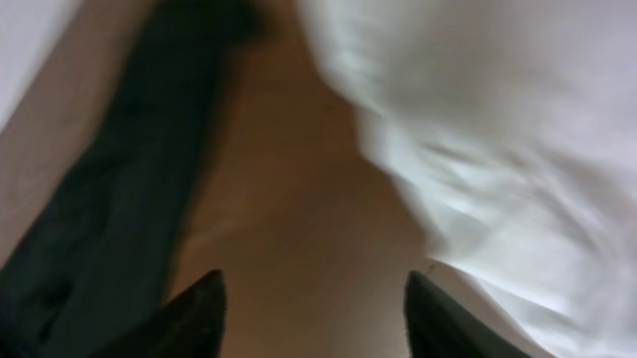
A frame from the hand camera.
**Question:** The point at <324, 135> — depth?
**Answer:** 0.224 m.

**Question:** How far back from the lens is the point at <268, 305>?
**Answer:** 0.253 m.

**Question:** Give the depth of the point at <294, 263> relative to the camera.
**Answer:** 0.239 m.

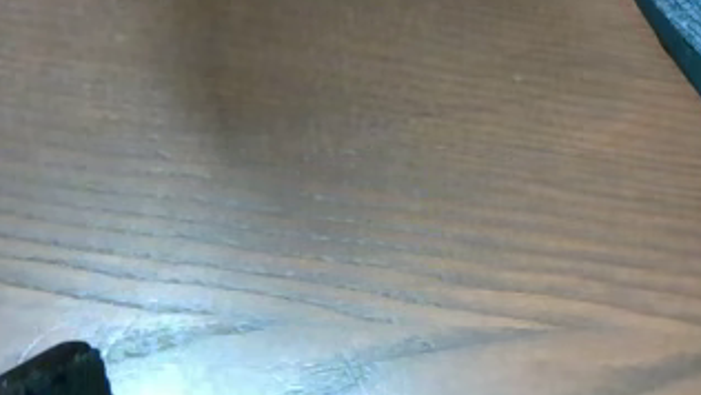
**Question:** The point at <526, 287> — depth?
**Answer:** 0.283 m.

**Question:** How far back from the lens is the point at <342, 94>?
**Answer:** 0.268 m.

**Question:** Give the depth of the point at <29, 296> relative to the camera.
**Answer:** 0.261 m.

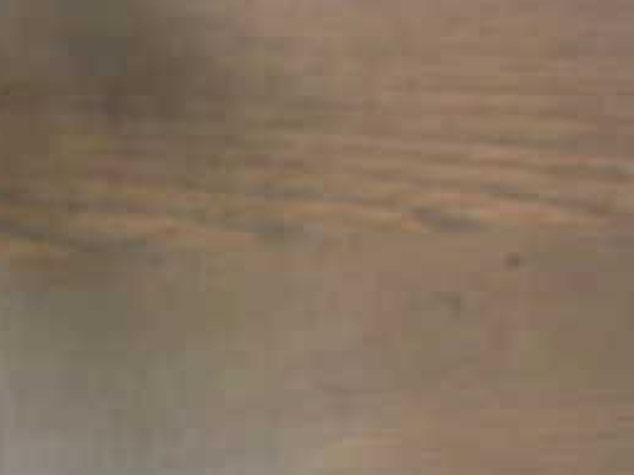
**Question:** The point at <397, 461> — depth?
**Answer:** 0.379 m.

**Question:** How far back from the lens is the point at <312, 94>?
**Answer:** 0.408 m.

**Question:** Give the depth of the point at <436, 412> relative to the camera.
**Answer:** 0.390 m.

